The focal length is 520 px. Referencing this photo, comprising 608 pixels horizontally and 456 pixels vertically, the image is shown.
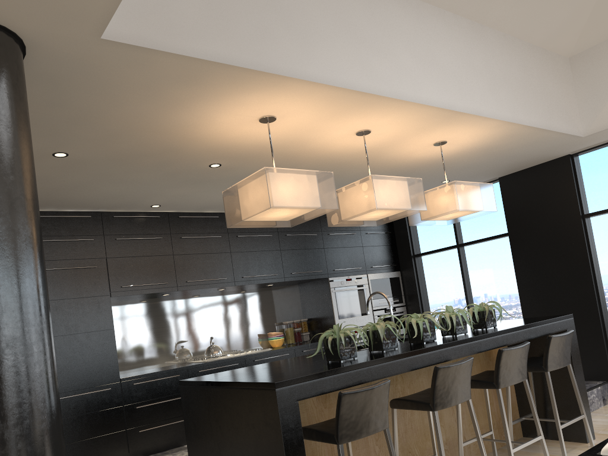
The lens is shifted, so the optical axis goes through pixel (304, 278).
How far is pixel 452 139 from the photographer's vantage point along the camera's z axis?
183 inches

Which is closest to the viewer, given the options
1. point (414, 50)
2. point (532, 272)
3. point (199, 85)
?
point (199, 85)

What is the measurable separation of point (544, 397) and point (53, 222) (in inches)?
189

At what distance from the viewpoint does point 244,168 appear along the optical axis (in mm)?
4618

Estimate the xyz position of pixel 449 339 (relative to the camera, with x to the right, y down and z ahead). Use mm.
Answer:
(1032, 432, 3710)

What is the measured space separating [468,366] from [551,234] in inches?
133

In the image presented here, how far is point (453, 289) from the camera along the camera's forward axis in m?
7.27

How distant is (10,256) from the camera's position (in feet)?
6.74

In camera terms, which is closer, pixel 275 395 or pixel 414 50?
pixel 275 395

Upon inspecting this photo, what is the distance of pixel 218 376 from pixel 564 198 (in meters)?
4.54

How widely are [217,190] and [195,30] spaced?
260 centimetres

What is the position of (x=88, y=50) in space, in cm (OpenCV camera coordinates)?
(-100, -106, 244)

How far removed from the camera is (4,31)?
219 cm

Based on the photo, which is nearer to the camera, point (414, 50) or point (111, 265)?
point (414, 50)

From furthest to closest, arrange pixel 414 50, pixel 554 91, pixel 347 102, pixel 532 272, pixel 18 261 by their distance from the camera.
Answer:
1. pixel 532 272
2. pixel 554 91
3. pixel 414 50
4. pixel 347 102
5. pixel 18 261

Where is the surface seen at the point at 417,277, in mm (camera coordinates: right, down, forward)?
(1669, -10, 7692)

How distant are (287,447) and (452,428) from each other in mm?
2117

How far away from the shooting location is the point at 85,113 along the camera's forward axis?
10.1 feet

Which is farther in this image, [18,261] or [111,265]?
[111,265]

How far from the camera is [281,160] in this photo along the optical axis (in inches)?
178

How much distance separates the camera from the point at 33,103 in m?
2.86

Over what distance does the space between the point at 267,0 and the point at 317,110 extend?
0.78m

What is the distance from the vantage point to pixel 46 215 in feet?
16.4
